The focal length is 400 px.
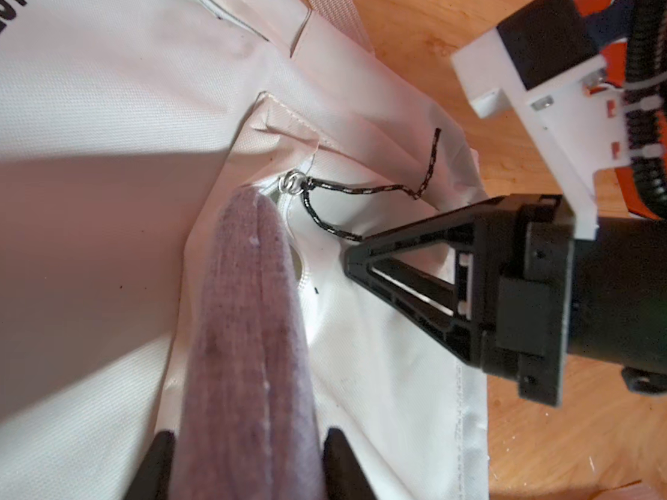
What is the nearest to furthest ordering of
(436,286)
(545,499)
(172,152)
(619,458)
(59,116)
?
1. (59,116)
2. (172,152)
3. (436,286)
4. (545,499)
5. (619,458)

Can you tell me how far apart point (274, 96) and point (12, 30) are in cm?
12.2

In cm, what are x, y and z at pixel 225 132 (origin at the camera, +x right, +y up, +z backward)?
(-5.2, 5.3, -18.7)

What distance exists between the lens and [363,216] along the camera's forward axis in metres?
0.23

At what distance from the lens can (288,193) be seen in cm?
19.9

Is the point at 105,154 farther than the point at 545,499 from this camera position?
No

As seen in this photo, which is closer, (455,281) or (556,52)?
(556,52)

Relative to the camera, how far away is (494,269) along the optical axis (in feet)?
0.61

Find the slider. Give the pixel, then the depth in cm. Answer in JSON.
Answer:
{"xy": [292, 183], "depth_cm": 20.1}

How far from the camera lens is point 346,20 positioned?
1.021 ft

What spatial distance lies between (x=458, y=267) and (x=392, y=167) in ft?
0.27

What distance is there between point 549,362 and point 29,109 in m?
0.21

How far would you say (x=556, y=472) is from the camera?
38.9 centimetres

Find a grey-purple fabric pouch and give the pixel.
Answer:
[247, 312]

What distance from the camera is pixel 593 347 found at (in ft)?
0.61

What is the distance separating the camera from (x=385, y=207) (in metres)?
0.25

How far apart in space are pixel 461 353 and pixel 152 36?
0.646ft

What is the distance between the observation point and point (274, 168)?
197 millimetres

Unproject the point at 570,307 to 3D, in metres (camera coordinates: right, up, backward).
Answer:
(0.090, -0.020, -0.185)
